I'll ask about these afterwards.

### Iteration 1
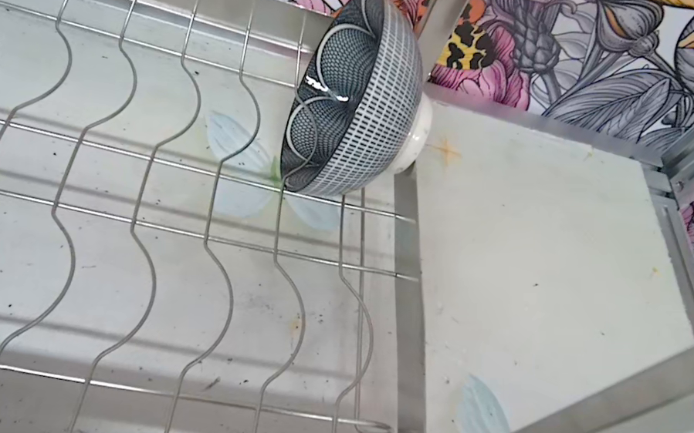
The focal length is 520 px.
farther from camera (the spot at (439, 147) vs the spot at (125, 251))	the spot at (439, 147)
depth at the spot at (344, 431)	28 centimetres
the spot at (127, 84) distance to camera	36 centimetres

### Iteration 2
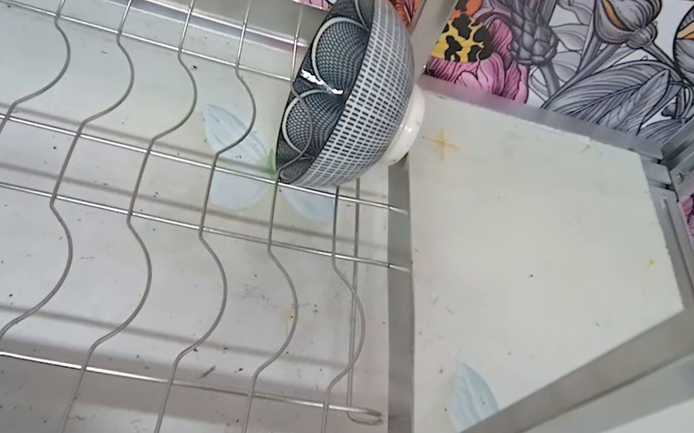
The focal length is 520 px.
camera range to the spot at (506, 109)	50 centimetres
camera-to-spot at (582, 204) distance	44 centimetres

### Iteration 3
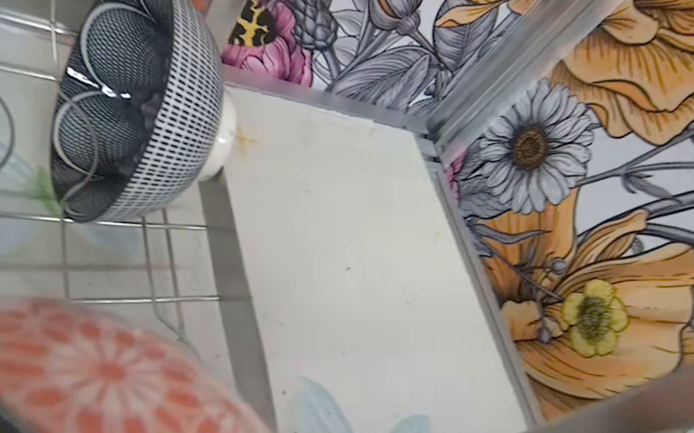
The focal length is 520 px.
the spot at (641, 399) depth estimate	10 centimetres

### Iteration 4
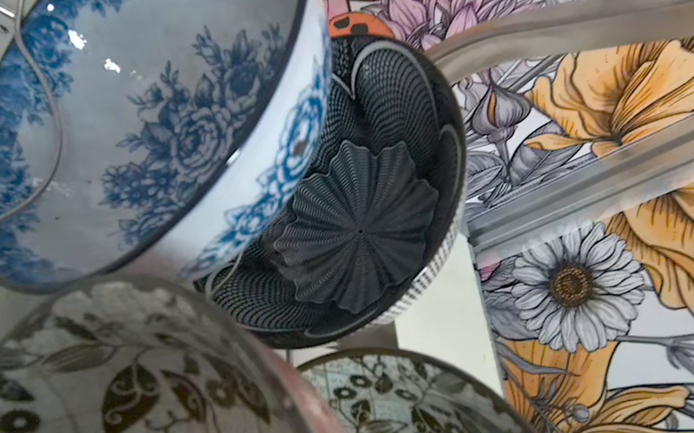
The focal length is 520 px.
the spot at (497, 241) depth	58 centimetres
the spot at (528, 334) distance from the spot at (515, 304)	3 centimetres
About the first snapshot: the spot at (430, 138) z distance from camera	43 centimetres

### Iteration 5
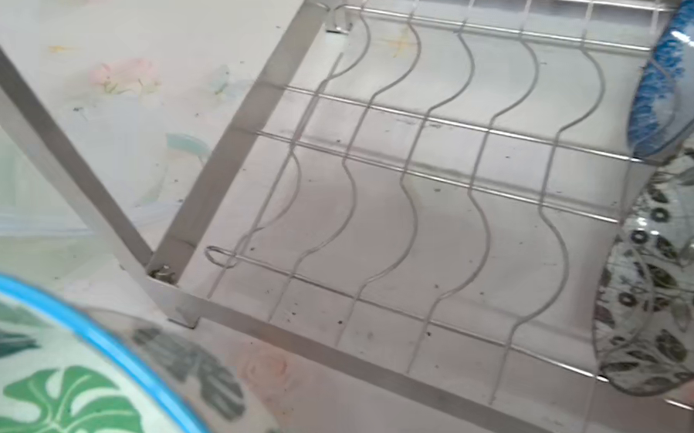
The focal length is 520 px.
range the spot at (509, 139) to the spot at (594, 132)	5 centimetres

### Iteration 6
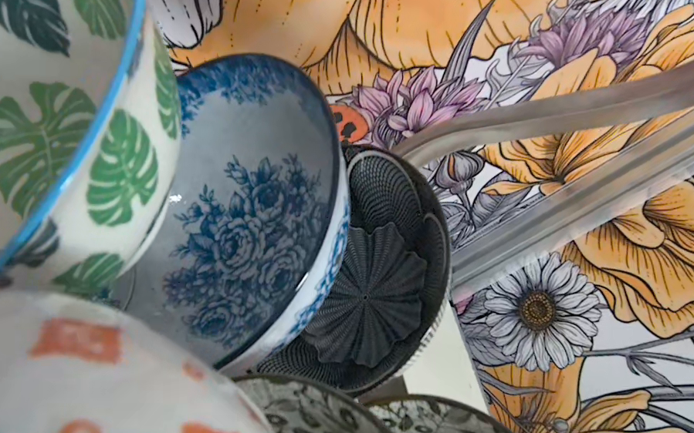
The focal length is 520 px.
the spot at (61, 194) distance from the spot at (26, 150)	10 centimetres
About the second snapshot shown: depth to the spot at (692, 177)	54 centimetres
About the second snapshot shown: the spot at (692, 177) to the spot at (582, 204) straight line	18 centimetres
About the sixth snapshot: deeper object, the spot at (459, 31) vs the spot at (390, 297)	the spot at (459, 31)
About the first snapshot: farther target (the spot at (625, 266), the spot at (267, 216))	the spot at (625, 266)
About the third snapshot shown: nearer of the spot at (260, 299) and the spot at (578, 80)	the spot at (260, 299)
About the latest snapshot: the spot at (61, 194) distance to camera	10 centimetres
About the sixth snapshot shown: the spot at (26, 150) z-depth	17 centimetres
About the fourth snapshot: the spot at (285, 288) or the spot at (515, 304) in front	the spot at (285, 288)
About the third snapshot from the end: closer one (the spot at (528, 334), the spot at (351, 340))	the spot at (351, 340)
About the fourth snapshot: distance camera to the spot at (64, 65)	17 centimetres
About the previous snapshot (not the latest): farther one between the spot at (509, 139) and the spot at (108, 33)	the spot at (108, 33)
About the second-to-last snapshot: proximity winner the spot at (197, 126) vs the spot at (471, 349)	the spot at (471, 349)
